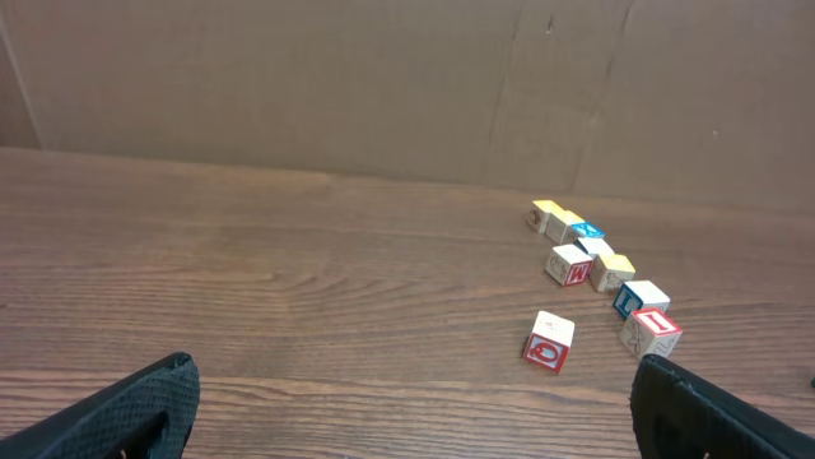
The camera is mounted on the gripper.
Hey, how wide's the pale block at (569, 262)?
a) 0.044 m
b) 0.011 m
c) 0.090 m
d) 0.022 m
a

